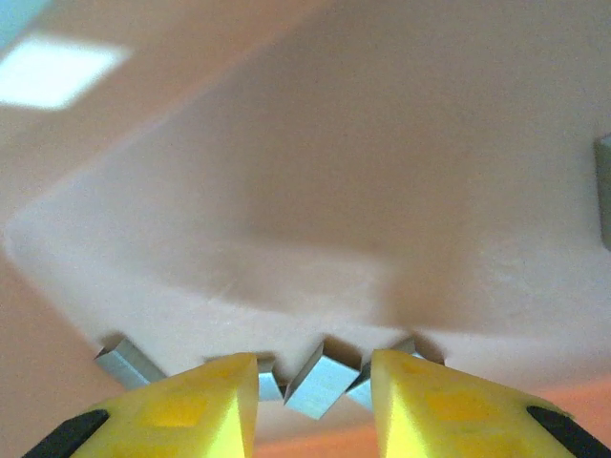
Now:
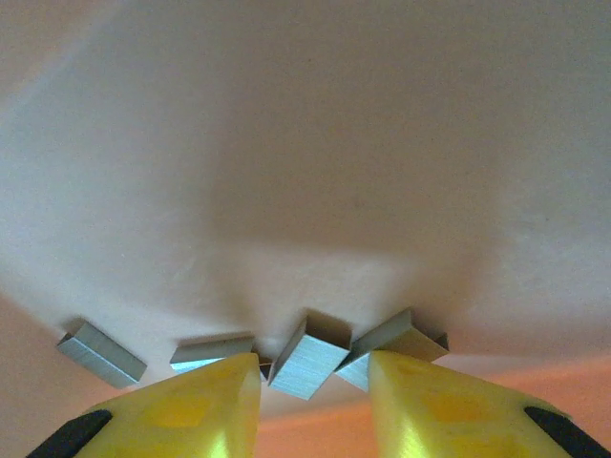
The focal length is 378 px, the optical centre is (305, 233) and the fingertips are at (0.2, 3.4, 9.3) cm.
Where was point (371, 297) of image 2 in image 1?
[381, 325]
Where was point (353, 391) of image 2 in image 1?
[363, 414]
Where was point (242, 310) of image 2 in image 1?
[268, 333]
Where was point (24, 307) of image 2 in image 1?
[69, 322]
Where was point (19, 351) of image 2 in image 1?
[56, 363]
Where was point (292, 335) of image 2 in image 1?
[309, 357]
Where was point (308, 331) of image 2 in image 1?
[324, 353]
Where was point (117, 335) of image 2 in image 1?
[151, 351]
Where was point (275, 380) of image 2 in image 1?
[290, 399]
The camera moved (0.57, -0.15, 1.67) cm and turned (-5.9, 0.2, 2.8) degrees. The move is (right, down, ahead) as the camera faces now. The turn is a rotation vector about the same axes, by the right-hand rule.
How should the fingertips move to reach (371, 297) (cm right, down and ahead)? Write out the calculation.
In image 1: (381, 325)
Lens distortion: small
Corrected for the turn = (381, 325) rotated by (5.9, -0.2, -2.8) degrees = (382, 281)
Parallax in y = 281 − 297 = -16 px
Pixels from centre = 281 − 233 = 48 px
Depth = (focal length × move down − pixels from centre × move ahead) ÷ parallax = (378 × (-0.15) − 48 × 1.67) ÷ (-16) = (-56.7 − 80.16) ÷ (-16) = -136.86 ÷ (-16) = 8.6 cm
Right of the camera = (x − centre x) × depth ÷ focal length = (371 − 305) × 8.6 ÷ 378 = 1.5 cm
Down from the camera = (y − centre y) × depth ÷ focal length = (297 − 233) × 8.6 ÷ 378 = 1.5 cm
Offset = (right, down, depth) − fingertips = (1.5, 1.5, 8.6) − (0.2, 3.4, 9.3) = (1.3, -1.9, -0.7) cm
Would the fingertips close on that exact spot? no
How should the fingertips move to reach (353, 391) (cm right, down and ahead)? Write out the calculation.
In image 1: (363, 414)
Lens distortion: small
Corrected for the turn = (363, 414) rotated by (5.9, -0.2, -2.8) degrees = (367, 365)
Parallax in y = 365 − 391 = -26 px
Pixels from centre = 365 − 233 = 132 px
Depth = (focal length × move down − pixels from centre × move ahead) ÷ parallax = (378 × (-0.15) − 132 × 1.67) ÷ (-26) = (-56.7 − 220.44) ÷ (-26) = -277.14 ÷ (-26) = 10.7 cm
Right of the camera = (x − centre x) × depth ÷ focal length = (353 − 305) × 10.7 ÷ 378 = 1.4 cm
Down from the camera = (y − centre y) × depth ÷ focal length = (391 − 233) × 10.7 ÷ 378 = 4.5 cm
Offset = (right, down, depth) − fingertips = (1.4, 4.5, 10.7) − (0.2, 3.4, 9.3) = (1.2, 1.1, 1.4) cm
Would the fingertips close on that exact spot? maybe
